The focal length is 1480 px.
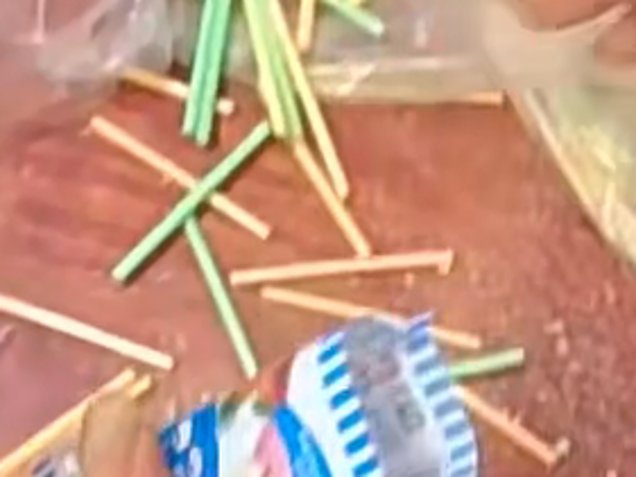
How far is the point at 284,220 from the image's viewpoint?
1.360 ft

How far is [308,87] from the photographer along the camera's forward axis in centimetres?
42.3

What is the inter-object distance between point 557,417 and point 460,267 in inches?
1.95

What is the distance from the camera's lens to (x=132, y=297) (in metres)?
0.41

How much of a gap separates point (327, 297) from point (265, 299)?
1.7 centimetres

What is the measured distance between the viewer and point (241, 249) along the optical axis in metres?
0.41

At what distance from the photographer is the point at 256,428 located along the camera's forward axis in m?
0.28

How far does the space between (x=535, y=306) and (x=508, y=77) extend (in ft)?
0.22

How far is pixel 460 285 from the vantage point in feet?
1.34

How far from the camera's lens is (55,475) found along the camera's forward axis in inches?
12.23

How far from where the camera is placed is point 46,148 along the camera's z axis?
0.43 m

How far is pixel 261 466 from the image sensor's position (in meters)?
0.27

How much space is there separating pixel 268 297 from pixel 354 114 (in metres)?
0.06

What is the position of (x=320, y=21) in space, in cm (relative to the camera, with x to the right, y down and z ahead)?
(0.1, -6.2, 42.9)

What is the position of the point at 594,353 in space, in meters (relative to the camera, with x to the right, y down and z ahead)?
(0.075, 0.031, 0.398)

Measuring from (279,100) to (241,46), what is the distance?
0.073 ft

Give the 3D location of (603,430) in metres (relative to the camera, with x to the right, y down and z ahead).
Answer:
(0.076, 0.051, 0.391)

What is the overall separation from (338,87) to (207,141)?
0.04m
